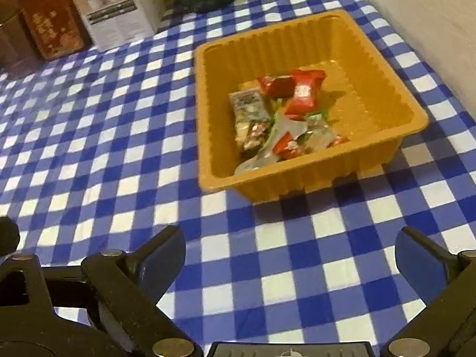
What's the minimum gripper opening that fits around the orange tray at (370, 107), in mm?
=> about 217 millimeters
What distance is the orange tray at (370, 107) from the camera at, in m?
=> about 0.46 meters
